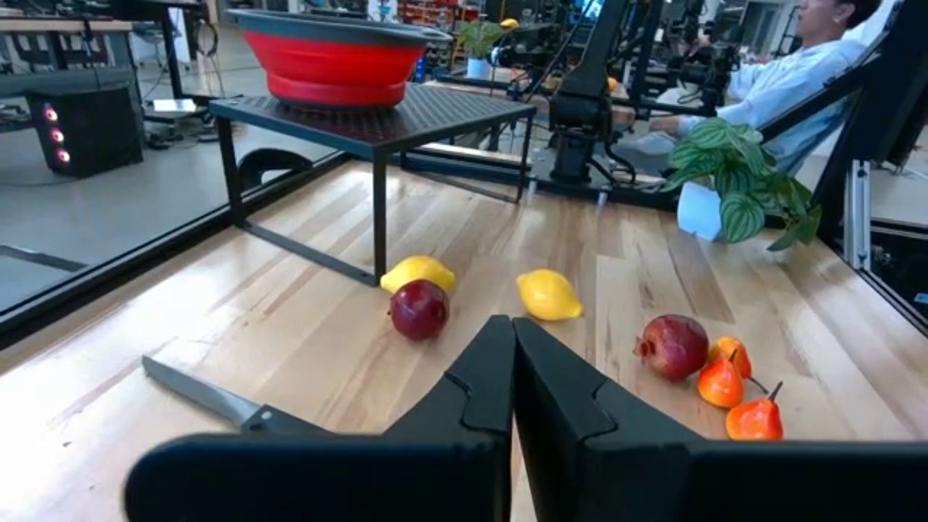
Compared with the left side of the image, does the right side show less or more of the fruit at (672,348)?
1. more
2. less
1
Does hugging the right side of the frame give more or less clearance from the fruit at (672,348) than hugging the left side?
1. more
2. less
2
